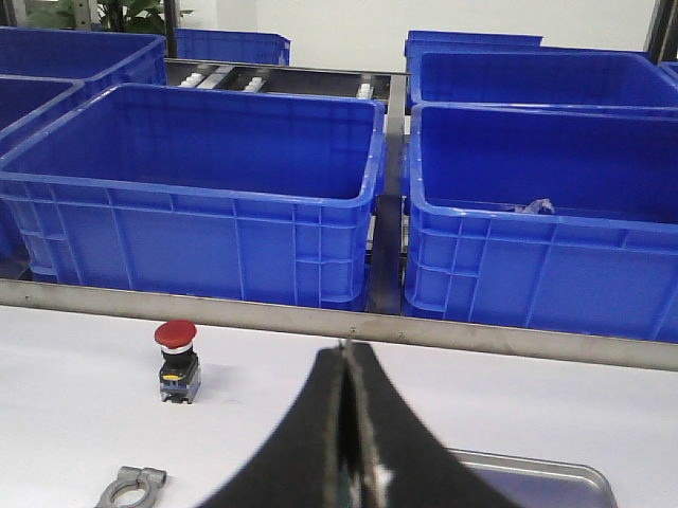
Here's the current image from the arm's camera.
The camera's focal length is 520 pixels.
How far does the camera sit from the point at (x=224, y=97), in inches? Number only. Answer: 31.6
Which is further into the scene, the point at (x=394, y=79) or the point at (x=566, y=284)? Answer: point at (x=394, y=79)
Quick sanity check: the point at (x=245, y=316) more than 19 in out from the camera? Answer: yes
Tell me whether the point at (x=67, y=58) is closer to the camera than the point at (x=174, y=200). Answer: no
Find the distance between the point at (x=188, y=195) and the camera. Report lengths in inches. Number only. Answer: 21.5
